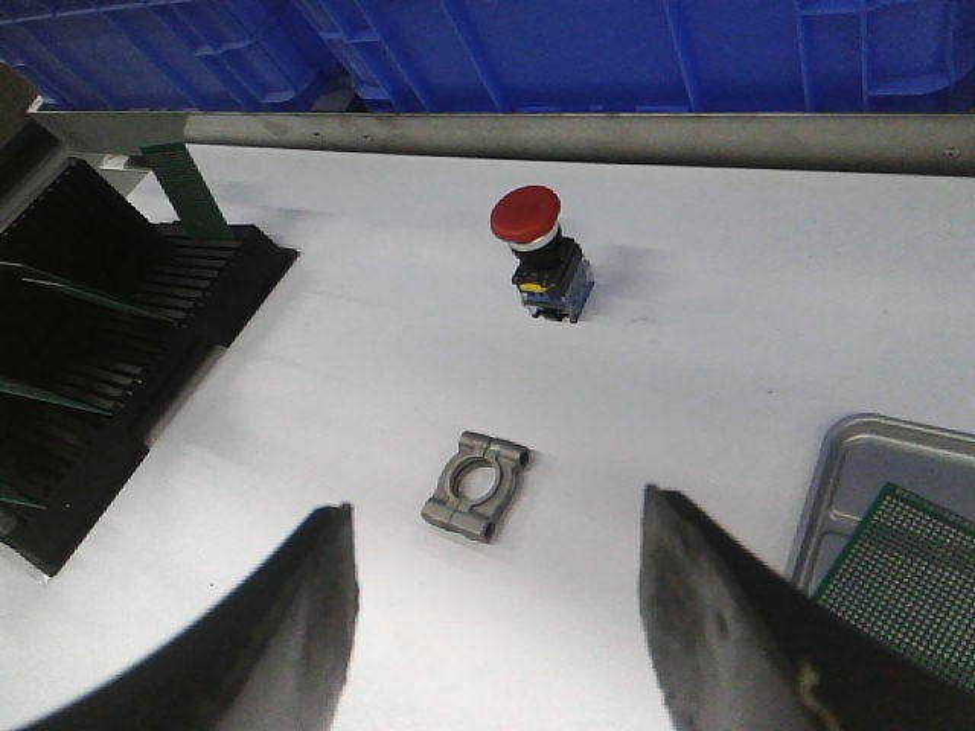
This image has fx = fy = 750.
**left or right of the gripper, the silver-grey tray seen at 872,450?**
right

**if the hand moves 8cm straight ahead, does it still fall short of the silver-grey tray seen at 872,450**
yes

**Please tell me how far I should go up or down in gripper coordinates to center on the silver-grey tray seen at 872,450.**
down by 8.5cm

